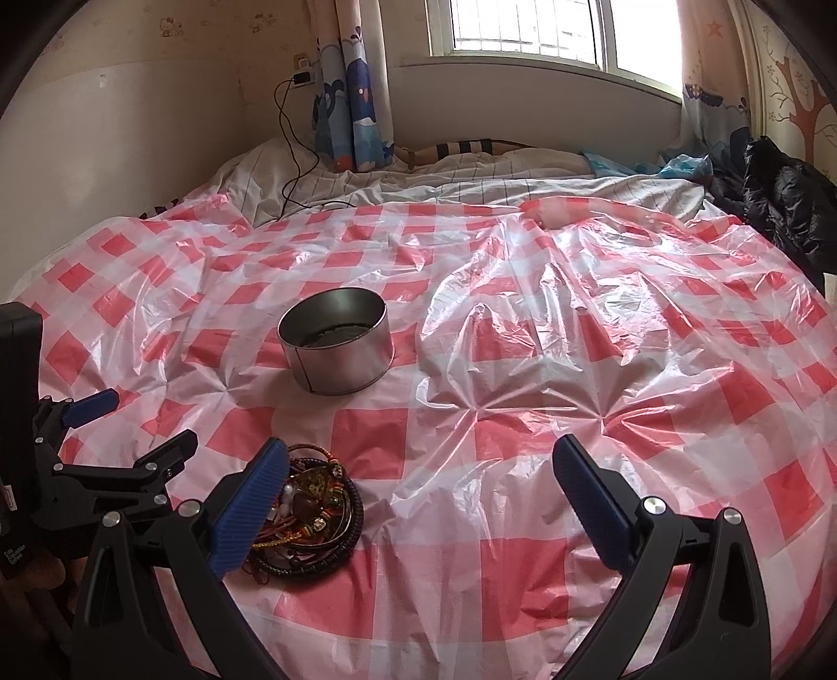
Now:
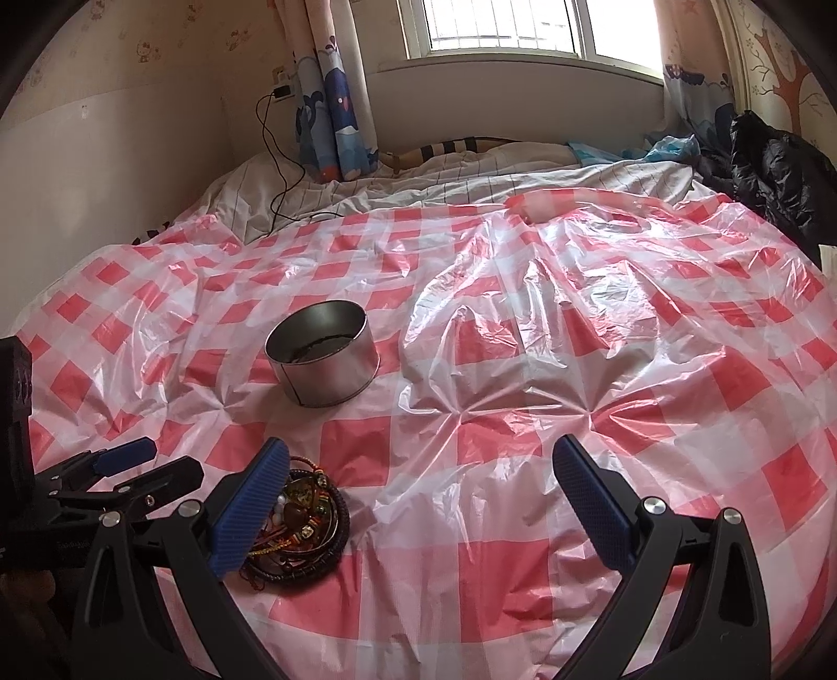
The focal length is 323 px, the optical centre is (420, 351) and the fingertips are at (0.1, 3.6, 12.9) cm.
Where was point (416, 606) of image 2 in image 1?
[436, 604]
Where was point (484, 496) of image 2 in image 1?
[505, 493]
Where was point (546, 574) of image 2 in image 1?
[563, 572]
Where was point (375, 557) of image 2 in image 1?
[392, 553]
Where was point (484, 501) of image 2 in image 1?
[505, 498]
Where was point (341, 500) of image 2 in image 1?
[355, 493]
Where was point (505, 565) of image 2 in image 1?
[525, 563]
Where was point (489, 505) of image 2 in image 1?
[511, 502]
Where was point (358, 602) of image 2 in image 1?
[372, 599]
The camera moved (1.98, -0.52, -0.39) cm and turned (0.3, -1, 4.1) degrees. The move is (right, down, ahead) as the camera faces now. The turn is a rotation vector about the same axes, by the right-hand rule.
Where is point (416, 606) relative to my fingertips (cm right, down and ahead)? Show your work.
Match in image 1: (436, 604)
Lens distortion: too large to triangulate
Depth by eye ~ 12.0 cm
Right of the camera ~ -0.2 cm
Down from the camera ~ 12.4 cm
From the fingertips = (right, down, depth) - fingertips = (-0.2, 12.4, 12.0) - (0.1, 3.6, 12.9) = (-0.3, 8.8, -0.9) cm
Between the fingers? no
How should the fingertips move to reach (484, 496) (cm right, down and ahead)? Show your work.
Match in image 1: (505, 493)
Lens distortion: too large to triangulate
Depth by eye ~ 16.6 cm
Right of the camera ~ 3.6 cm
Down from the camera ~ 8.2 cm
From the fingertips = (right, down, depth) - fingertips = (3.6, 8.2, 16.6) - (0.1, 3.6, 12.9) = (3.5, 4.6, 3.7) cm
Between the fingers? no
